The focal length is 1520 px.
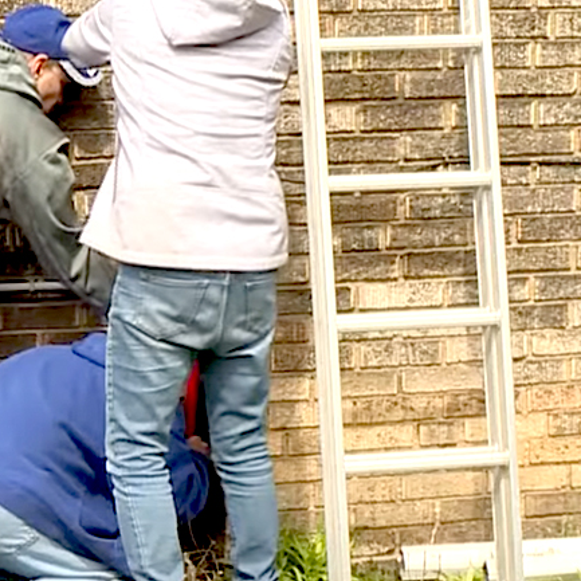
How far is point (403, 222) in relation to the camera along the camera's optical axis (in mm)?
4782

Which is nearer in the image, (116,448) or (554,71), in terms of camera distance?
(116,448)

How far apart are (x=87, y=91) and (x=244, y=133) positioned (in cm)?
86

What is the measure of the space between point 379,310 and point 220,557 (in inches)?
36.4

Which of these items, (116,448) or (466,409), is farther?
(466,409)

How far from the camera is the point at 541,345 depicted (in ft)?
16.2

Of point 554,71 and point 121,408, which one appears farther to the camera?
point 554,71

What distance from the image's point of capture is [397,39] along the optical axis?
429 centimetres

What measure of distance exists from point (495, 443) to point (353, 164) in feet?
3.25

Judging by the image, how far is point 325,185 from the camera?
4.20 m

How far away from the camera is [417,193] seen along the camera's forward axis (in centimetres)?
479

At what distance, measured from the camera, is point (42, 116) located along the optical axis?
14.3 feet

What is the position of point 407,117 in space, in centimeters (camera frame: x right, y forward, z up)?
(36, 474, 53)

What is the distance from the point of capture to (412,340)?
4.86 metres

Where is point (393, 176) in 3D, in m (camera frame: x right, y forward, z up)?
(0.29, 4.29, 0.32)

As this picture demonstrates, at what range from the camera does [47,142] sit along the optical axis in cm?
433

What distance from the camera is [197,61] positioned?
13.1 ft

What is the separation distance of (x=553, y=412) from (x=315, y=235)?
122cm

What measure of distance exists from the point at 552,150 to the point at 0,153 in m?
1.76

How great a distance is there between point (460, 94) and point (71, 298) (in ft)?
4.51

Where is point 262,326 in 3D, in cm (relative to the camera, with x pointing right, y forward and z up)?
(-8, 415, -10)
